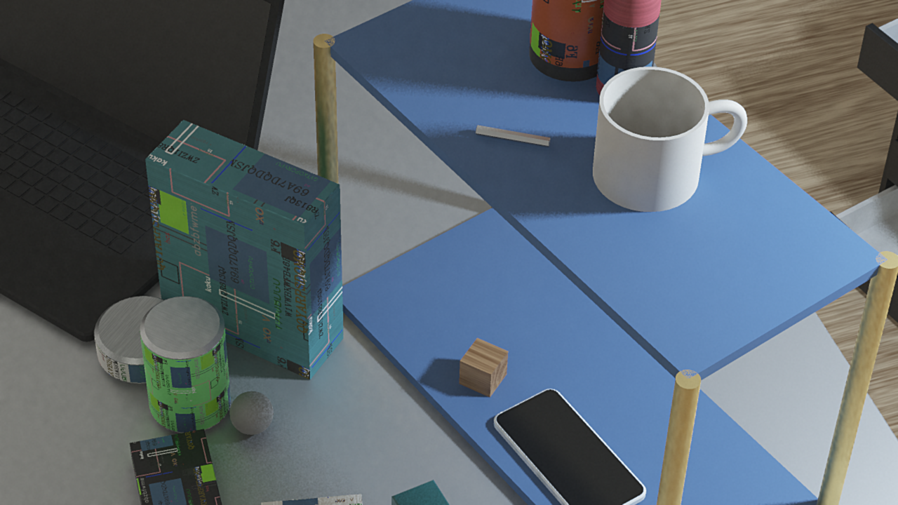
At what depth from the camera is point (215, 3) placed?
204.0cm

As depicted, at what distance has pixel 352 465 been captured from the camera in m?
1.886

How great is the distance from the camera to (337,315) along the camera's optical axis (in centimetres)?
195.4

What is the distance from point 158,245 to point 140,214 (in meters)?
0.152

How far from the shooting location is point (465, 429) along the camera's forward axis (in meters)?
1.903

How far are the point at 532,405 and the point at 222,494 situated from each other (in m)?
0.291

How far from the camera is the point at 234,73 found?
2.057 m

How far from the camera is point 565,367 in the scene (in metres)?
1.957

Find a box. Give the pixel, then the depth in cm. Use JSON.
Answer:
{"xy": [250, 244], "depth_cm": 186.4}

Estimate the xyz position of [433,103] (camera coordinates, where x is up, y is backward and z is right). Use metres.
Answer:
(0.123, -1.739, -0.012)

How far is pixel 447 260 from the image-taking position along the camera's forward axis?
6.721 feet

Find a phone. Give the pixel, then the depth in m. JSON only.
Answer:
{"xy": [567, 452], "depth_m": 1.877}

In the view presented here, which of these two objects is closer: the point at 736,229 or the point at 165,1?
the point at 736,229

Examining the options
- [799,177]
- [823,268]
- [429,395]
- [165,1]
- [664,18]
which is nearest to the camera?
[823,268]

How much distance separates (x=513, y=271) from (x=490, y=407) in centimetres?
17.2

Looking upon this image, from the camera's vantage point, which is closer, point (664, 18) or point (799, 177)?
point (799, 177)

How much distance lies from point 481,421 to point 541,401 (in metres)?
0.057

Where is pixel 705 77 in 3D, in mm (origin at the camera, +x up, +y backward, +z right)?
(286, -3451, 419)

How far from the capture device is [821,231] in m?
1.645
